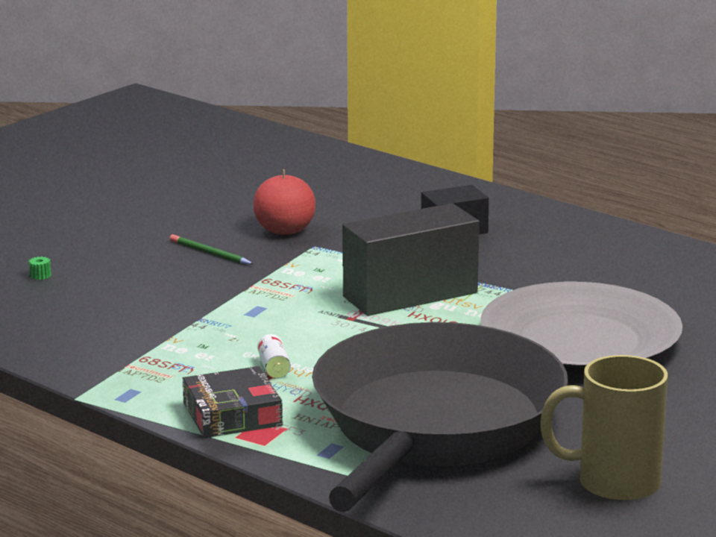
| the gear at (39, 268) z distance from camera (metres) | 2.22 |
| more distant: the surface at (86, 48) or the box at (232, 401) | surface at (86, 48) |
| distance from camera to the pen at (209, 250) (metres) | 2.28 |
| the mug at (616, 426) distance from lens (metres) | 1.74 |
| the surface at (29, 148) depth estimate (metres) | 2.62 |
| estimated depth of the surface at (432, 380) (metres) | 1.98 |
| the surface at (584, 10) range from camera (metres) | 5.16 |
